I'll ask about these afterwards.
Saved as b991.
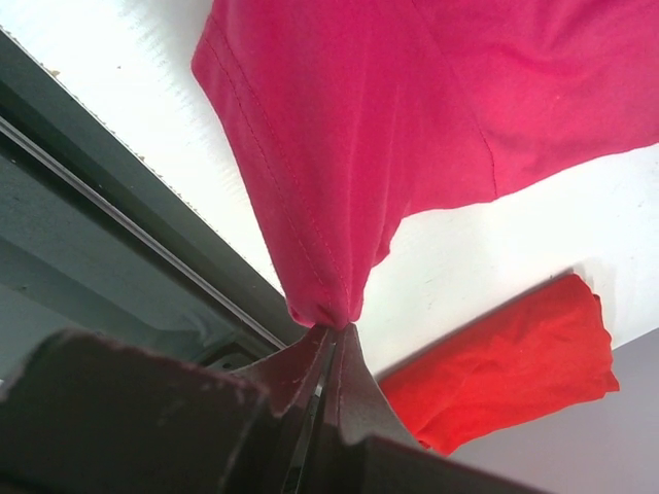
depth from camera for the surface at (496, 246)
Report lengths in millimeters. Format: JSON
{"answer_mm": 252}
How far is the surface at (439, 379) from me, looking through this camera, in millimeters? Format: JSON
{"answer_mm": 306}
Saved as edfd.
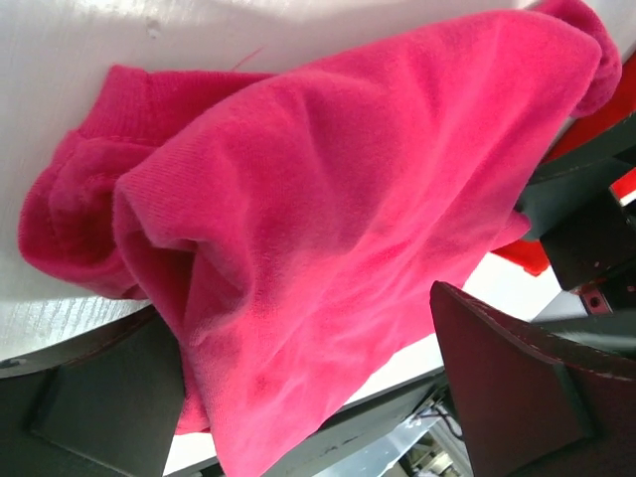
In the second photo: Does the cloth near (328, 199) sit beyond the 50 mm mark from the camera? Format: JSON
{"answer": true}
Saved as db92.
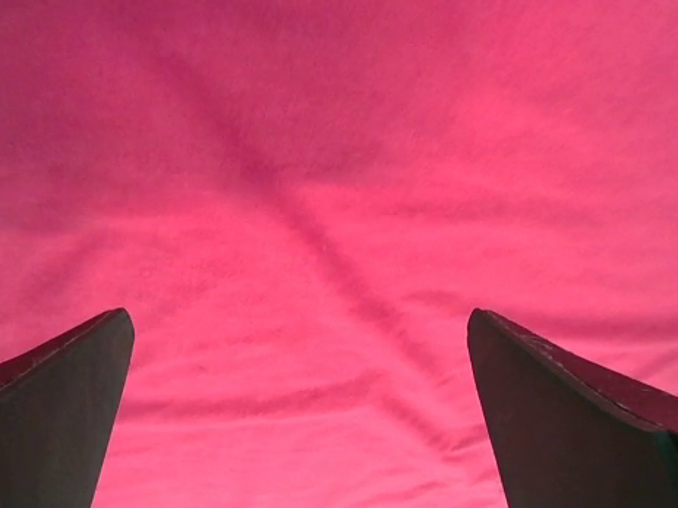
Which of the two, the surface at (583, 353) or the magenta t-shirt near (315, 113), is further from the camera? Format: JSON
{"answer": "surface at (583, 353)"}
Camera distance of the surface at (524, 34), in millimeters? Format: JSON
{"answer_mm": 161}
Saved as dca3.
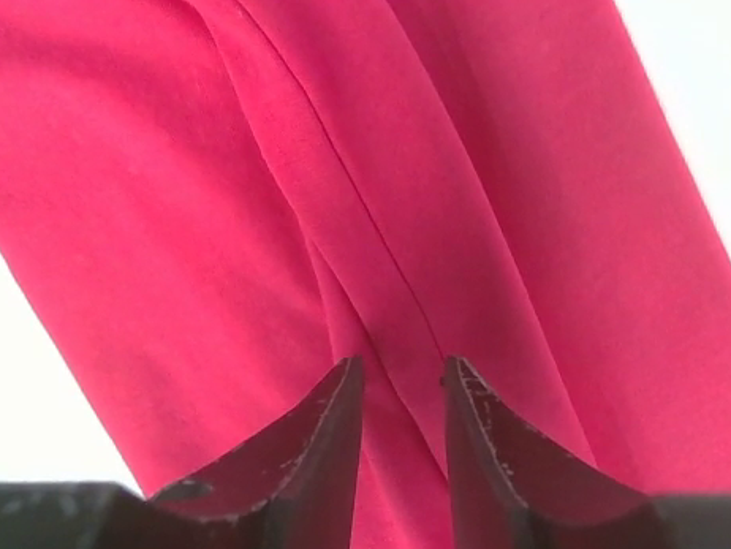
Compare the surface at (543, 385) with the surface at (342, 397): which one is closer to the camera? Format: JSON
{"answer": "surface at (342, 397)"}
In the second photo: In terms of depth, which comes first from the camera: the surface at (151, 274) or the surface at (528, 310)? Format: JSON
{"answer": "surface at (151, 274)"}
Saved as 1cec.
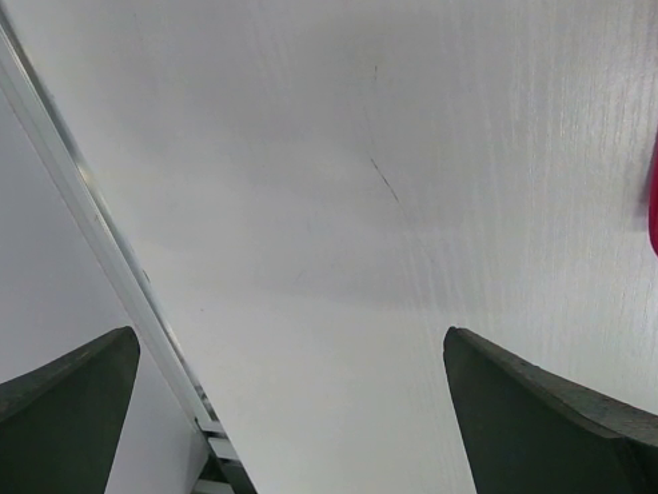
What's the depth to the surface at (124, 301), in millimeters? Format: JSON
{"answer_mm": 280}
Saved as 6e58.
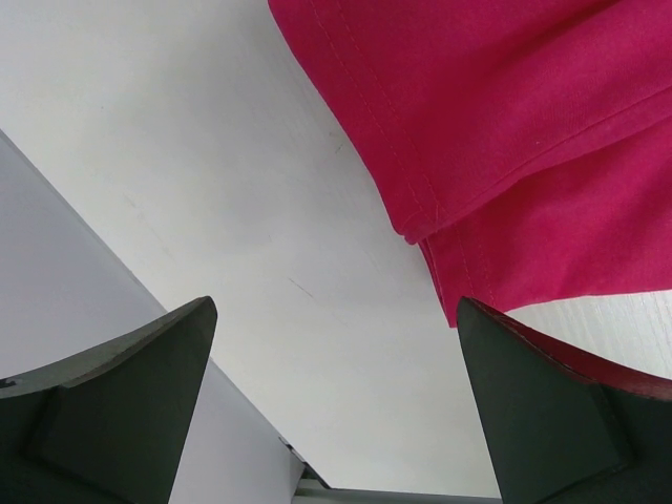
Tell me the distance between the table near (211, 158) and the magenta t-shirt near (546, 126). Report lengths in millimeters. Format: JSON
{"answer_mm": 136}
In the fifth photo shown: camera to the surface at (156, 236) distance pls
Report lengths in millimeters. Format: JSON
{"answer_mm": 201}
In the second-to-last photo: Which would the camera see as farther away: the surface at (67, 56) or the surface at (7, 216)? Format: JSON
{"answer": "surface at (7, 216)"}
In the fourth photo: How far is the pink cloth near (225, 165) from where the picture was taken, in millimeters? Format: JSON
{"answer_mm": 176}
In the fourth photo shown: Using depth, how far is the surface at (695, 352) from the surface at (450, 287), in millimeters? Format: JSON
{"answer_mm": 75}
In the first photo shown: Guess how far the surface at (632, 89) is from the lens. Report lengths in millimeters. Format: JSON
{"answer_mm": 182}
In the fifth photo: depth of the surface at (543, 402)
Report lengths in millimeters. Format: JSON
{"answer_mm": 90}
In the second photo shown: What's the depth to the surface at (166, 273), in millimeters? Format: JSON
{"answer_mm": 95}
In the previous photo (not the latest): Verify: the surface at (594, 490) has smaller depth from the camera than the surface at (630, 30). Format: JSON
{"answer": true}
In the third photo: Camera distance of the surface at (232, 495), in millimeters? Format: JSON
{"answer_mm": 313}
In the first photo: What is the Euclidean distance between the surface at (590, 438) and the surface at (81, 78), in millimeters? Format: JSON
{"answer_mm": 595}
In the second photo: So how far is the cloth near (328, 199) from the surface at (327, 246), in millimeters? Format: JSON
{"answer_mm": 16}
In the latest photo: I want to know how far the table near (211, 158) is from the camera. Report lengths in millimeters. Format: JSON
{"answer_mm": 186}
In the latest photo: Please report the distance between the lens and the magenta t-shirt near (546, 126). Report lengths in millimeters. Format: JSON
{"answer_mm": 123}
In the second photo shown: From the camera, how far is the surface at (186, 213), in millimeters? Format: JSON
{"answer_mm": 78}
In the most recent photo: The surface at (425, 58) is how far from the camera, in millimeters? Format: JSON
{"answer_mm": 128}
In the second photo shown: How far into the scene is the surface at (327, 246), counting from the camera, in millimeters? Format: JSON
{"answer_mm": 113}
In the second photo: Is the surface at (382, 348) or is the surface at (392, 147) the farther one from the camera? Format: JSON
{"answer": "surface at (382, 348)"}
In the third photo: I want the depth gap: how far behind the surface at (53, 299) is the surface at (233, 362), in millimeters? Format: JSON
{"answer_mm": 45}
